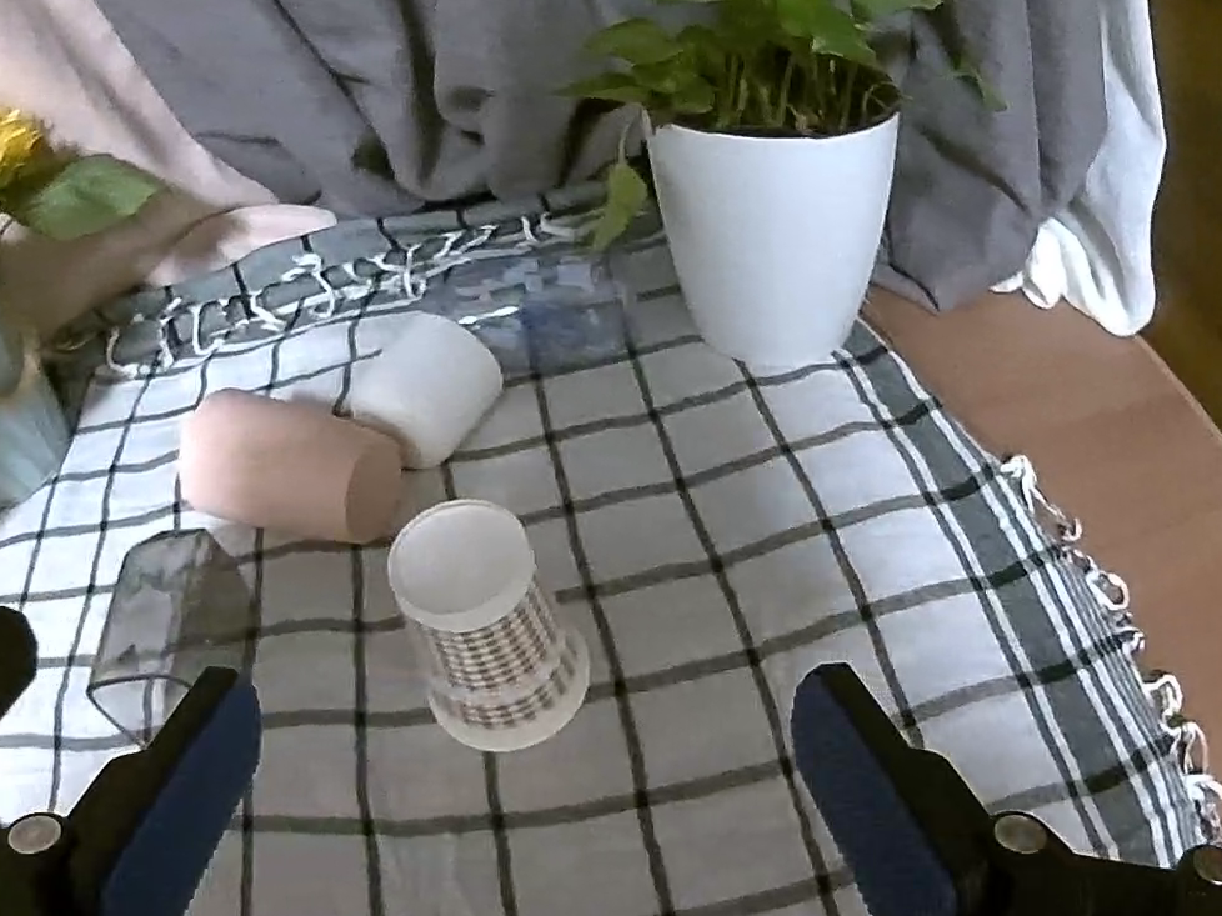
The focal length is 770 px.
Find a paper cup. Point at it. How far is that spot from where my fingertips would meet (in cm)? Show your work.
Where the fingertips would meet: pixel (528, 680), depth ≈ 12.9 cm
Paper cup: pixel (502, 660), depth ≈ 26.5 cm
Forward = object depth - fingertip depth = 26.5 - 12.9 = 13.6 cm
Right of the fingertips ≈ -0.8 cm
Down from the fingertips ≈ 3.1 cm
Straight-line distance = sqrt(forward^2 + right^2 + down^2) = sqrt(13.6^2 + (-0.8)^2 + 3.1^2) = 14.0 cm
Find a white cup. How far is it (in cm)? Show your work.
Position in the image: (426, 390)
Edges: (387, 433), (470, 333)
Span in the image = sqrt((470 - 387)^2 + (433 - 333)^2) = 130 px
Physical span ≈ 6.8 cm
Distance from the camera = focal length * physical span / span in the image = 770 * 6.8 / 130 = 40.3 cm
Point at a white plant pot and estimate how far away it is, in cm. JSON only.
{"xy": [774, 226], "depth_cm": 34.8}
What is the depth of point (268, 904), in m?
0.268
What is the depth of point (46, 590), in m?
0.410
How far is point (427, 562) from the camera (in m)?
0.264
